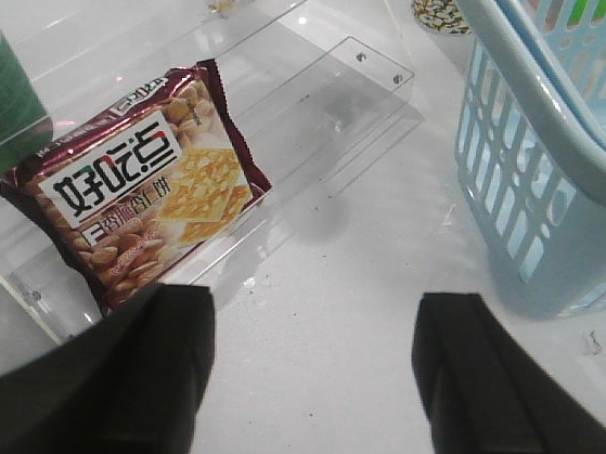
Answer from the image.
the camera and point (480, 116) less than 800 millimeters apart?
Yes.
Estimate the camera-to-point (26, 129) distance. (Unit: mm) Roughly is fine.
306 millimeters.
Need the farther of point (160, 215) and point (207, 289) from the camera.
Point (160, 215).
